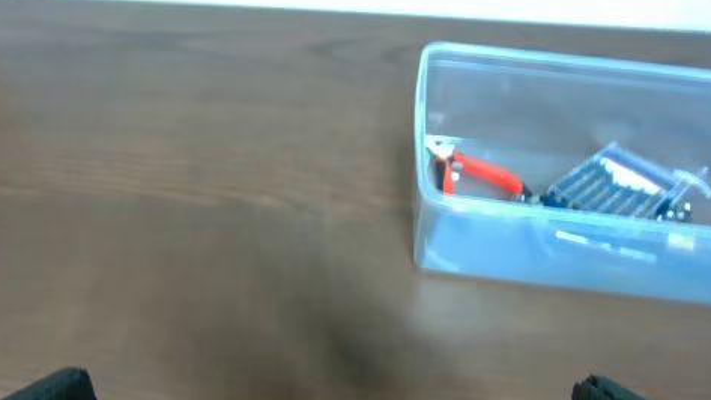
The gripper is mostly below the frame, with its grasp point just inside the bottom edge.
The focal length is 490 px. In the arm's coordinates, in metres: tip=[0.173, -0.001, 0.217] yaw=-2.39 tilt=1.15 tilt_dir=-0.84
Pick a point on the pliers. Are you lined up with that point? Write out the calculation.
Pliers: pixel (454, 164)
Going straight down, the gripper lands: below the picture
Error right in the picture: about 0.117 m
Error up in the picture: about 0.298 m
Picture right, in the arm's axes = (cos(yaw), sin(yaw)) = (cos(-2.39), sin(-2.39)) = (-0.731, -0.683)
Picture up, in the arm's axes = (-sin(yaw), cos(yaw)) = (0.683, -0.731)
Move = error right * picture right + error up * picture up = 0.117 * (-0.731, -0.683) + 0.298 * (0.683, -0.731) = (0.118, -0.298) m
Target = tip + move = (0.173, -0.001) + (0.118, -0.298) = (0.291, -0.299) m
Distance to move = sqrt(0.118^2 + (-0.298)^2) = 0.321 m
Lined up (within 0.02 m)? 0.321 >= 0.02, so no
